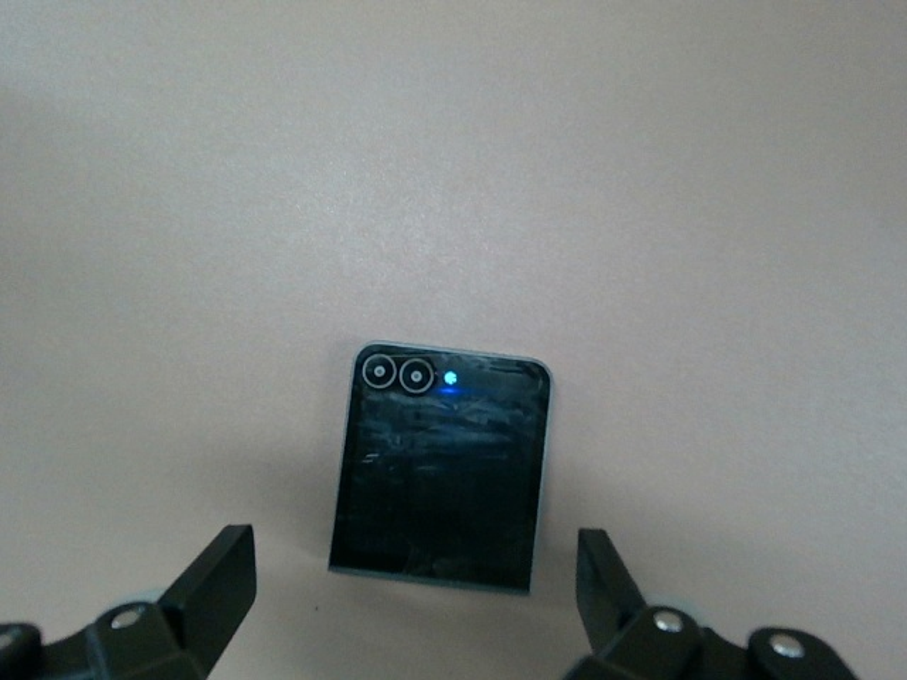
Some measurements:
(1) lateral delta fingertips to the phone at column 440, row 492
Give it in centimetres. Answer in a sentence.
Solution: The lateral move that lines the hand up with the phone at column 440, row 492 is 0.5 centimetres right.
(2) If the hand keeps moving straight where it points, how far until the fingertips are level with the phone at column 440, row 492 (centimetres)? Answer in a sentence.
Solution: Projected onto the approach axis, the distance from the fingertips to the phone at column 440, row 492 comes to 2.8 centimetres.
